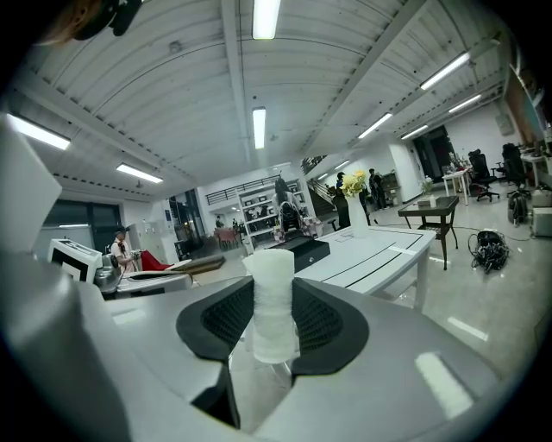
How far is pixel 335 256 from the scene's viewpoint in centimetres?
51.7

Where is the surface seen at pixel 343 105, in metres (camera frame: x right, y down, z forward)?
(1.367, -2.209, 1.949)

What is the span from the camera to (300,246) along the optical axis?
628 millimetres

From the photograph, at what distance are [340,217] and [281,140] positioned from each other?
2569 millimetres

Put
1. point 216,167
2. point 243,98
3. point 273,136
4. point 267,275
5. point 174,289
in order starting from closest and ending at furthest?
point 267,275 → point 174,289 → point 243,98 → point 273,136 → point 216,167

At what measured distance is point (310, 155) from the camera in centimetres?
422.6

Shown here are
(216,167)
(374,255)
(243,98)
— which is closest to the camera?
(374,255)

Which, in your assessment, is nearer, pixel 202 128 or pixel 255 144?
pixel 202 128

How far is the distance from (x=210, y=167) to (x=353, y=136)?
190.33 inches

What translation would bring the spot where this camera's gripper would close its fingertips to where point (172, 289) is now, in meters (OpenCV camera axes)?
(-0.120, 0.038, 0.016)

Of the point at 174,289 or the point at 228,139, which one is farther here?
the point at 228,139

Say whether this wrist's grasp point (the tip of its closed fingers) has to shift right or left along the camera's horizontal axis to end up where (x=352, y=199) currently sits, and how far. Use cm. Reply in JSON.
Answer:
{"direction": "right", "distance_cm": 40.1}

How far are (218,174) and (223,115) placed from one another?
7.950ft

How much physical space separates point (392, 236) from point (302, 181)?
12.370 ft

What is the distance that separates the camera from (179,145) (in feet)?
6.818

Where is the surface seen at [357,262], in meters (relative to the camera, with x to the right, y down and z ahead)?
(0.296, 0.170, 0.408)

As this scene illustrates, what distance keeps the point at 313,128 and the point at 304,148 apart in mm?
1165

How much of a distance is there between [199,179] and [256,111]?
3210mm

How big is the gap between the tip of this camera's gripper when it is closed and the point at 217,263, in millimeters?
3982

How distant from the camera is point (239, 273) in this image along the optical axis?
2.704 meters

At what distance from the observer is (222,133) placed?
2.266 metres

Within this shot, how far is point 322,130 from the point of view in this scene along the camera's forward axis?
9.479ft

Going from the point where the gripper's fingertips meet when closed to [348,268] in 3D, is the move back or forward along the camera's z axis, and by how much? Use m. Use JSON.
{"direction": "forward", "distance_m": 0.290}

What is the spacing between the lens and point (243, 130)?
85.14 inches

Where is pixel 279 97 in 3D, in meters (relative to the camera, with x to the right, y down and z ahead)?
(0.060, -2.028, 1.752)

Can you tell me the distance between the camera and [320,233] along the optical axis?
7.610 feet

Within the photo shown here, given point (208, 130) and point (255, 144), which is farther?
point (255, 144)
